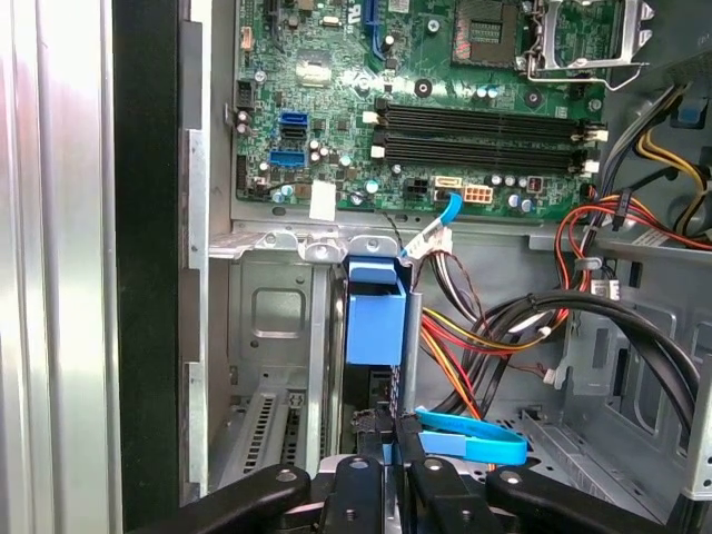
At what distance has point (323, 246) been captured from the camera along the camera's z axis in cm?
15.7

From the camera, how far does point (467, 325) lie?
31.9cm

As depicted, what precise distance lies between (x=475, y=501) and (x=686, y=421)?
167 millimetres

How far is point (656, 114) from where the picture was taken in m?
0.28

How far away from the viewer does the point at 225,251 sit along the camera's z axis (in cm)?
15.5

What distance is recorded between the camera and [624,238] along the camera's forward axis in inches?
11.44

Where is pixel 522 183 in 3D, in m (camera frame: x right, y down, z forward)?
(0.110, -0.059, 0.291)

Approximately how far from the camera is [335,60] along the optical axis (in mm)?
280

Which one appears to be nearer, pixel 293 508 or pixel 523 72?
pixel 293 508

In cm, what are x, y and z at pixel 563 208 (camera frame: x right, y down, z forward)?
(14.4, -4.4, 30.4)

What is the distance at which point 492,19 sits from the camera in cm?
28.3

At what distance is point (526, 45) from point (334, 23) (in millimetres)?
127

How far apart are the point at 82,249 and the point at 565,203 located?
0.34 meters

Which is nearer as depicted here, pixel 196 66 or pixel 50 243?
pixel 196 66

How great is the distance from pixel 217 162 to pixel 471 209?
166 mm

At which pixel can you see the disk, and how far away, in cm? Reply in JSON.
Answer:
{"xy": [375, 318], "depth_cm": 16.2}

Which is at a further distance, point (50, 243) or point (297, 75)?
point (50, 243)

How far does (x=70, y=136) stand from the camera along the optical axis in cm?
29.3
